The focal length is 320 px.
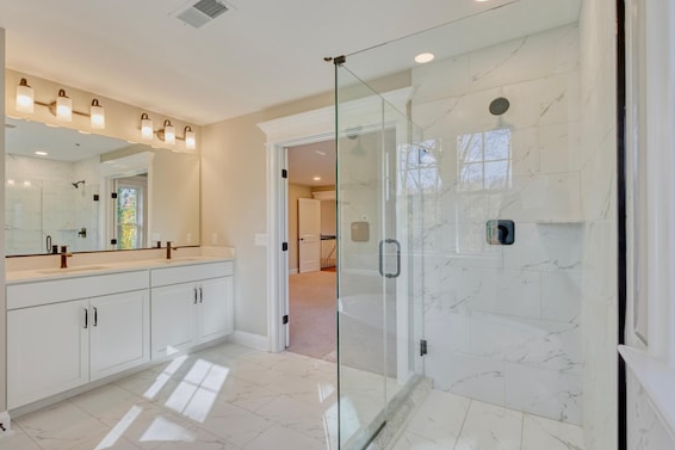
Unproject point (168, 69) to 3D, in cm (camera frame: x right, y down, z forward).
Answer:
(-130, -118, 240)

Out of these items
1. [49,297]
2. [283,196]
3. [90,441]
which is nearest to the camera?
[90,441]

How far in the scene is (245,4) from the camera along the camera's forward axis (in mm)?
1744

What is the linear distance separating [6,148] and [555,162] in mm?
3753

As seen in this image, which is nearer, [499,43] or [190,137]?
[499,43]

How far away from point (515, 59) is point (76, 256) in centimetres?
368

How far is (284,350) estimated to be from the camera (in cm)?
323

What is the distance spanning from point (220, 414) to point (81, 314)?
4.12 ft

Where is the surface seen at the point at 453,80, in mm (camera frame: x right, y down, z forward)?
(816, -1024, 2350)

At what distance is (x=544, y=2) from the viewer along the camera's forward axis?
1.83 metres

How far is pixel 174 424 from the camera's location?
1.95 meters

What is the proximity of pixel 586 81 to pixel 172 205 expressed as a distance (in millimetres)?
3548

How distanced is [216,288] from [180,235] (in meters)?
0.76

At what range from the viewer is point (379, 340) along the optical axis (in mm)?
2497

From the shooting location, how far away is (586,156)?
174 centimetres

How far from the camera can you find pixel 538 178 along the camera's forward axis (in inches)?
83.1

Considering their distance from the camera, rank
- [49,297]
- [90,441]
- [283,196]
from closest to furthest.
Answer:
[90,441]
[49,297]
[283,196]

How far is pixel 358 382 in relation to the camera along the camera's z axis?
2.20 m

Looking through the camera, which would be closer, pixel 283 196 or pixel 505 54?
pixel 505 54

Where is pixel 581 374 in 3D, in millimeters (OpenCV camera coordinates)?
(1419, 875, 1977)

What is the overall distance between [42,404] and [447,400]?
9.07 ft

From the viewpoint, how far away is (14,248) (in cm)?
227
